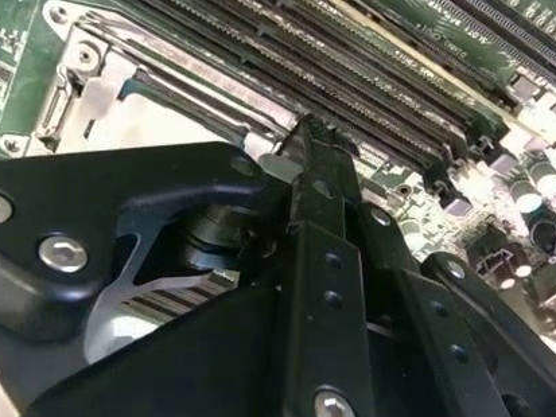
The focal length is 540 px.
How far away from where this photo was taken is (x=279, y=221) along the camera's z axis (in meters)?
0.11

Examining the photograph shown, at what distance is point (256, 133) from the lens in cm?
17.3

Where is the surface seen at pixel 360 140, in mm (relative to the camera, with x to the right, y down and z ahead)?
(27, -22, 174)

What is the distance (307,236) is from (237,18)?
0.274 feet

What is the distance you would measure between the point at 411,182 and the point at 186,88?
0.08 m

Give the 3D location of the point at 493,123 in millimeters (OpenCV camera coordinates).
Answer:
(67, -27, 164)

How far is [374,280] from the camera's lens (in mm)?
105

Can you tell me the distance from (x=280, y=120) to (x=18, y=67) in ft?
0.28

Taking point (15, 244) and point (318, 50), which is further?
point (318, 50)

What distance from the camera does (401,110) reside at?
164 mm

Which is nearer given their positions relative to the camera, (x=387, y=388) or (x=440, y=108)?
(x=387, y=388)

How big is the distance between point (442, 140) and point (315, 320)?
0.364 ft

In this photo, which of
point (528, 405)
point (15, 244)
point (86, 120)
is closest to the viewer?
point (15, 244)

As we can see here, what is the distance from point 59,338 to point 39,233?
14 millimetres

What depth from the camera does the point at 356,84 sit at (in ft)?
0.52

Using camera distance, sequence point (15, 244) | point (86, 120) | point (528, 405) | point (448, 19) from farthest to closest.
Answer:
point (86, 120), point (448, 19), point (528, 405), point (15, 244)

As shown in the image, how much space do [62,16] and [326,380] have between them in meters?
0.14

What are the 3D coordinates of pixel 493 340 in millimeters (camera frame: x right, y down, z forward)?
(41, 25, 103)

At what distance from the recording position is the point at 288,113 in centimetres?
17.1

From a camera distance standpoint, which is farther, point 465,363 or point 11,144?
point 11,144

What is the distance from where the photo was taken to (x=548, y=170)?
0.568ft

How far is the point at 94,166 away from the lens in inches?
3.48

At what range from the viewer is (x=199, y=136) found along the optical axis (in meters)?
0.17
